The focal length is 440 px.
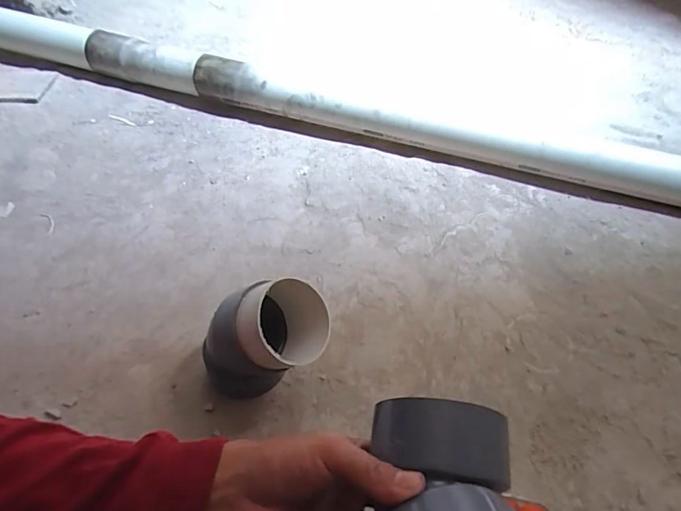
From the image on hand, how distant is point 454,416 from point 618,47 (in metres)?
1.688

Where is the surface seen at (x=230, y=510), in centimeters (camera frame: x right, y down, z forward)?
(-6.5, 15.3, 27.5)

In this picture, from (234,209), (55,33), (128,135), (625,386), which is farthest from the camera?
(55,33)

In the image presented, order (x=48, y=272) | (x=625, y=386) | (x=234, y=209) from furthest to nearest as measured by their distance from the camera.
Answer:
(x=234, y=209)
(x=48, y=272)
(x=625, y=386)

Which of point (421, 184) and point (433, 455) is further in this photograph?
point (421, 184)

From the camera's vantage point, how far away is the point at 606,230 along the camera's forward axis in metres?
0.762

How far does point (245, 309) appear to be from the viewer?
1.437 ft

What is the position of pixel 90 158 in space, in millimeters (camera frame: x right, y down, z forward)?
(-467, -184, 846)

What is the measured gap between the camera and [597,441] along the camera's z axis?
1.667 ft

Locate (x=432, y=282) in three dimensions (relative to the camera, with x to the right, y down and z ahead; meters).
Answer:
(0.140, 0.040, 0.655)

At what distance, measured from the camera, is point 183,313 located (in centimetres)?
61.7

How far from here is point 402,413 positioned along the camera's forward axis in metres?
0.287

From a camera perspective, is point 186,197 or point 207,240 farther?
point 186,197

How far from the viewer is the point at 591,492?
47.3 centimetres

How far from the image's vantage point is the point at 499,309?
0.630 meters

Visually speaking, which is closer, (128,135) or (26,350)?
(26,350)

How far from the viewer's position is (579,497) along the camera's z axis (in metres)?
0.470

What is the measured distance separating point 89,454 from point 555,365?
52.5cm

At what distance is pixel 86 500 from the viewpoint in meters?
0.270

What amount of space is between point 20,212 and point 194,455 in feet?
2.183

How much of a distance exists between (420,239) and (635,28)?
1571mm

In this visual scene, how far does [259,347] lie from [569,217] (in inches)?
24.91

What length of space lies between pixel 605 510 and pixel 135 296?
25.01 inches
